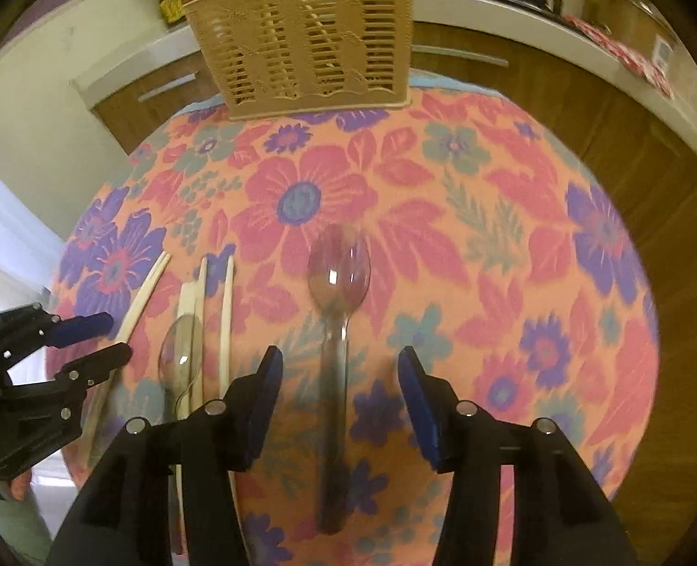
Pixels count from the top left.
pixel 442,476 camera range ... 0.113 meters
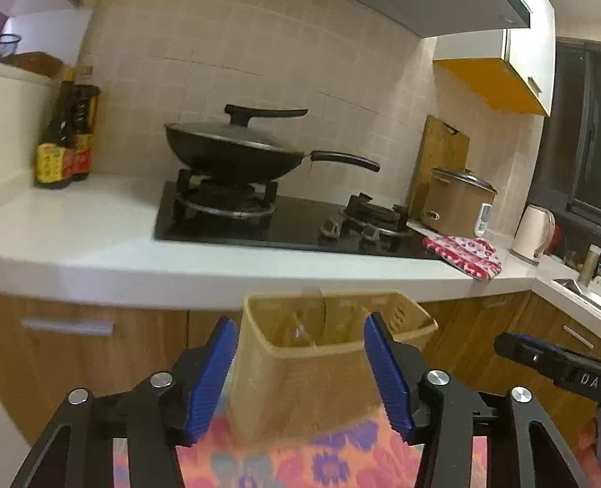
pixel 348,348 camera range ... 0.211 meters
